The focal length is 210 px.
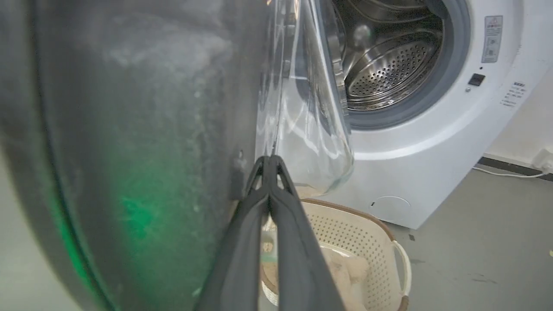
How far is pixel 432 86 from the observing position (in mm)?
431

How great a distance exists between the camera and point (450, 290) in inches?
21.14

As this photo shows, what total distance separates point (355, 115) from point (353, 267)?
0.363 metres

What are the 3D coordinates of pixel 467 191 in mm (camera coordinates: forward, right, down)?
(837, 792, 168)

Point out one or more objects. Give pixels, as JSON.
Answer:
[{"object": "glass bowl", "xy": [311, 107]}, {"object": "door", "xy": [129, 129]}]

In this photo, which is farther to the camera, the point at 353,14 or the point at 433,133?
the point at 353,14

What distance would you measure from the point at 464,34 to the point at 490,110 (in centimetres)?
16.0

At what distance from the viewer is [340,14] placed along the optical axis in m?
0.671

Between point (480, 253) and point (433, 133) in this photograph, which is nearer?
point (433, 133)

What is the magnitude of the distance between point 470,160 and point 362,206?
0.962ft

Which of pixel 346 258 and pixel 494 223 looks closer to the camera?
pixel 346 258

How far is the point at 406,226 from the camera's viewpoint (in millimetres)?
646

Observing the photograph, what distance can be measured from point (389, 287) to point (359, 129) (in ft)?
1.155

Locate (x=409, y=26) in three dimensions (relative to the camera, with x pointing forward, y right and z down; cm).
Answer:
(66.0, 43.6, -40.0)

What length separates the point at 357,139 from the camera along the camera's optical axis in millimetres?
539

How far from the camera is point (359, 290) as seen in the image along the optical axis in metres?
0.500

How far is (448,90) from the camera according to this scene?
0.422 meters

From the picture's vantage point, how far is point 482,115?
40.8cm
